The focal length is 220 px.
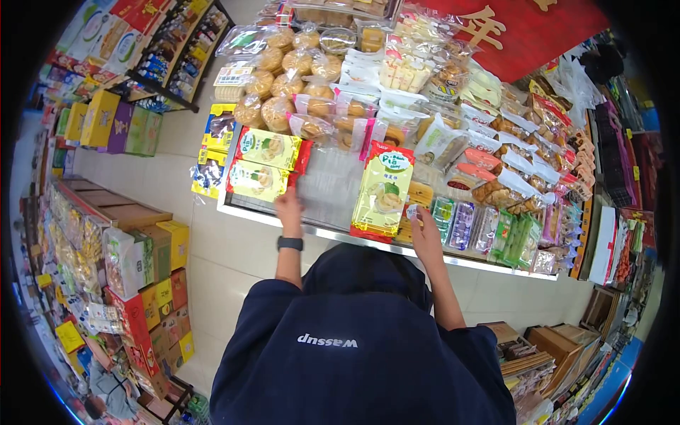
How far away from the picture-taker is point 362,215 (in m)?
0.52

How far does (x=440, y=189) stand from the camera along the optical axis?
70.9 cm

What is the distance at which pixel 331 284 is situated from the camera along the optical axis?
0.47 m

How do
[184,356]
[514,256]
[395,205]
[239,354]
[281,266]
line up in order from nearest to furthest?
[239,354] → [281,266] → [395,205] → [514,256] → [184,356]

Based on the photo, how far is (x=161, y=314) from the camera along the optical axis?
1106mm

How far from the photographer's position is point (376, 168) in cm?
49.9

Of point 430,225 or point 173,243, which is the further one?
point 173,243

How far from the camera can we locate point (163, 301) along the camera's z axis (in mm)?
1154

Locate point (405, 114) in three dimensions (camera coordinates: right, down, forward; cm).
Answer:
(18.1, -27.6, 51.4)

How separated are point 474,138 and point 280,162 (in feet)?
1.96

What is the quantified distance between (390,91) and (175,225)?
1.71 m

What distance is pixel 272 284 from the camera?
44.3 cm

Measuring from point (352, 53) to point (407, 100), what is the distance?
9.11 inches

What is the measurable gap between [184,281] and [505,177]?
2.17m

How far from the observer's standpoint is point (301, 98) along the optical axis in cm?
51.9

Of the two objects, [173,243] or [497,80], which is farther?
[173,243]

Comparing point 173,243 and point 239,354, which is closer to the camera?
point 239,354

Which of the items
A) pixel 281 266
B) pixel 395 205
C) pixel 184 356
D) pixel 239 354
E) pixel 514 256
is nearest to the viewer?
pixel 239 354

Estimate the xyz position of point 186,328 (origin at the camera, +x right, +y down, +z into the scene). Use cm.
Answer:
(-138.7, 101.4, 143.5)

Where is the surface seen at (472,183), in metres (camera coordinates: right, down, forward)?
(0.461, -0.117, 0.630)

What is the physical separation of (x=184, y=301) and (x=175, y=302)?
13.6 centimetres

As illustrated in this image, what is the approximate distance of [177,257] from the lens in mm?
1352

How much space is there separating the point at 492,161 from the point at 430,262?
408 millimetres
